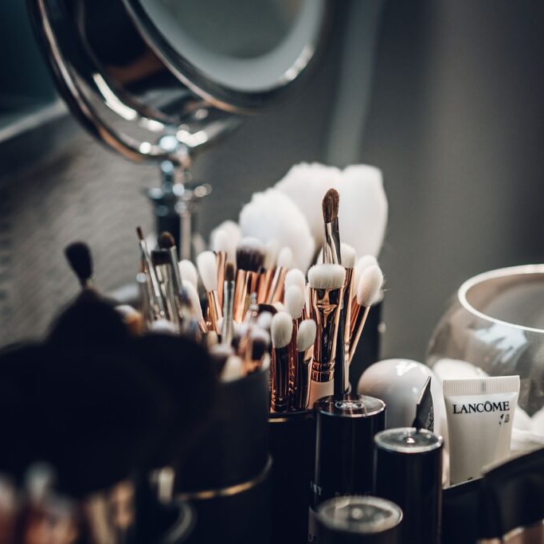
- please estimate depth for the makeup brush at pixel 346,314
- The camera is 59.9 centimeters from the makeup brush at pixel 346,314.
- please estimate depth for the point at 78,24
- The camera is 66.9 centimeters from the point at 78,24.
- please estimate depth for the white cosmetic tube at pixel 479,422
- The camera is 61.6 centimeters from the white cosmetic tube at pixel 479,422.
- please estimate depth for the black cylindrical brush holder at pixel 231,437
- The camera is 52.9 centimeters from the black cylindrical brush holder at pixel 231,437.
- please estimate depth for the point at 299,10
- The camera is 76.5 centimeters from the point at 299,10.
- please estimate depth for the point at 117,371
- The camera is 45.5 centimeters from the point at 117,371.
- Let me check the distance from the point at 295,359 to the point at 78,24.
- Close to 22.5 centimeters.
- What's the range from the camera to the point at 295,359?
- 59.3 centimeters.
